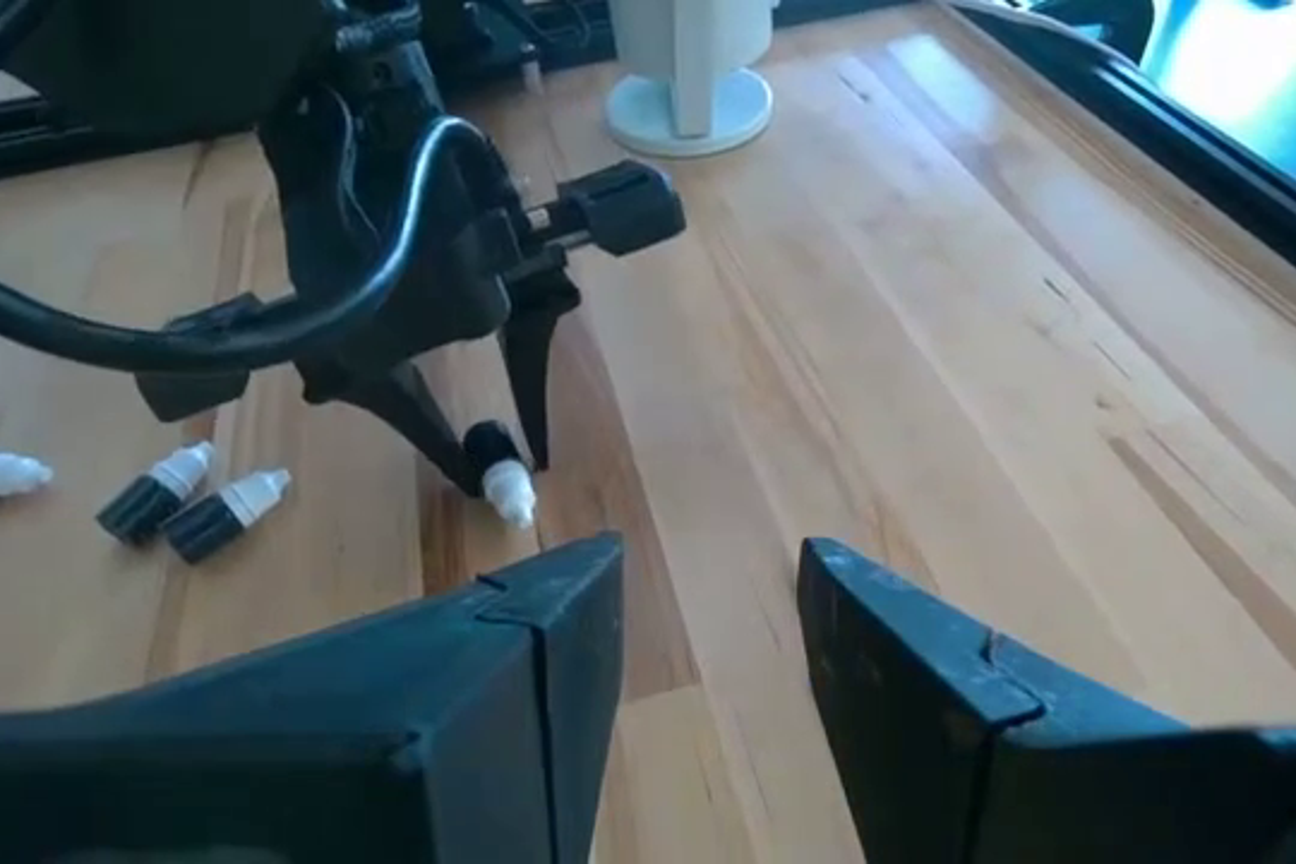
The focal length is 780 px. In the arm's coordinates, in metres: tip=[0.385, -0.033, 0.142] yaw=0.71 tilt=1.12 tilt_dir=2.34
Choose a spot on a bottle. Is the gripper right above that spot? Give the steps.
Bottle: pixel (505, 490)
Going straight down, the gripper lands: below the image
Gap right in the image ≈ -0.081 m
Gap up in the image ≈ 0.126 m
Image right, in the arm's axes = (cos(yaw), sin(yaw)) = (cos(0.71), sin(0.71)) = (0.758, 0.652)
Image up, in the arm's axes = (-sin(yaw), cos(yaw)) = (-0.652, 0.758)
Move = gap right × image right + gap up × image up = -0.081 × (0.758, 0.652) + 0.126 × (-0.652, 0.758) = (-0.144, 0.043) m
Goal = tip + move = (0.385, -0.033) + (-0.144, 0.043) = (0.241, 0.010) m
Length of the move = √((-0.144)² + 0.043²) = 0.150 m
Lined up (within 0.02 m)? 0.150 ≥ 0.02, so no
